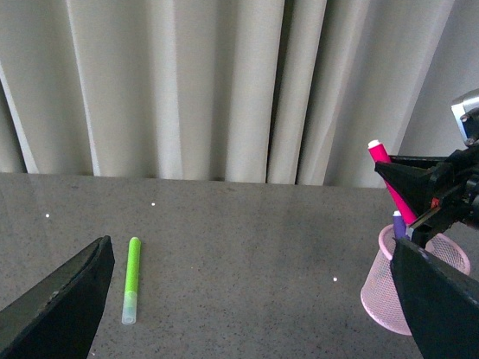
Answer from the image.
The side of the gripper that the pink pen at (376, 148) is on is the right.
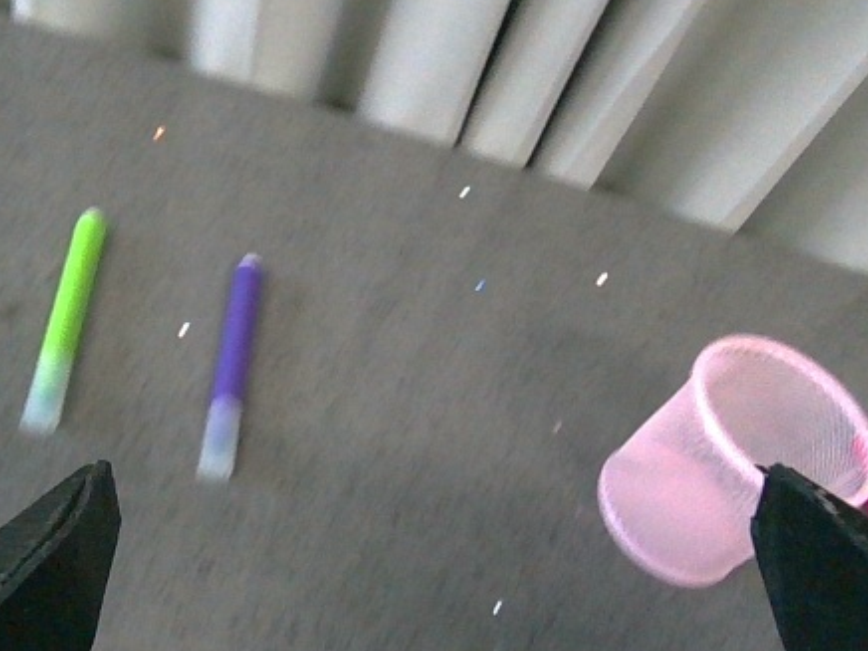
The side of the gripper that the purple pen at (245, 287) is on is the left.
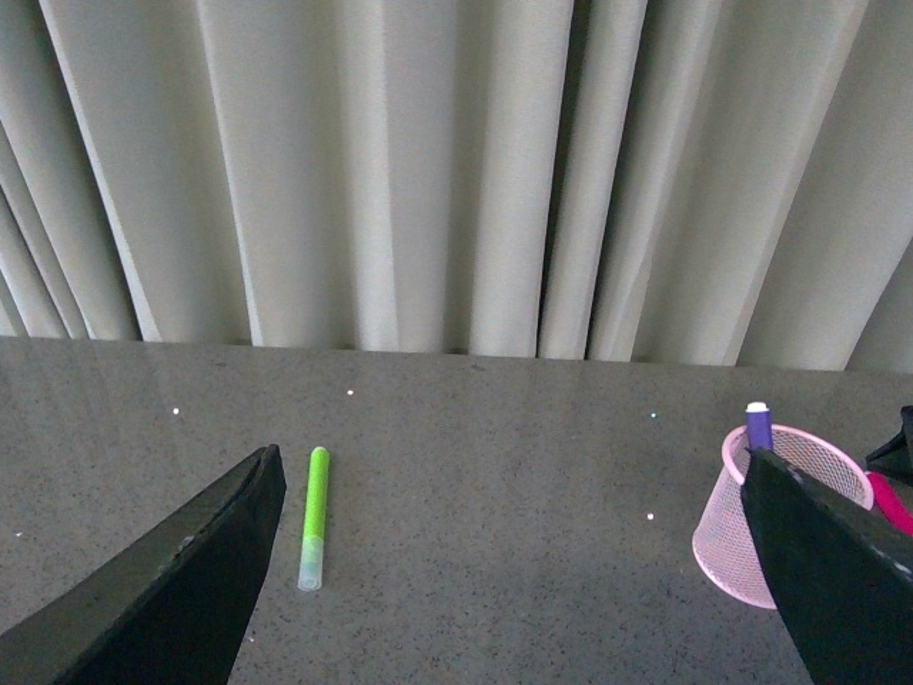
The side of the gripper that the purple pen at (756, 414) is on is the right.
